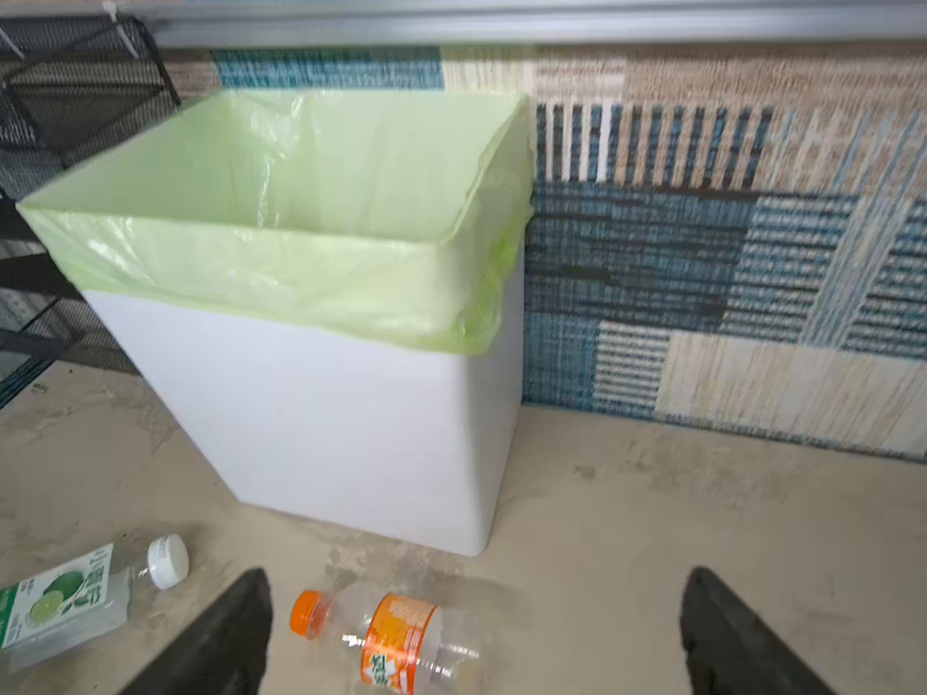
How far is the bottle at pixel (410, 645) from where the picture was taken? No need to be exact.
14 inches
To aim straight at the bottle at pixel (410, 645), how far up or down in the tool frame should the gripper travel? No need to be exact.
down 10 inches
How far should the hand move laterally to line up with the bottle at pixel (410, 645)? No need to be exact.
left 2 inches
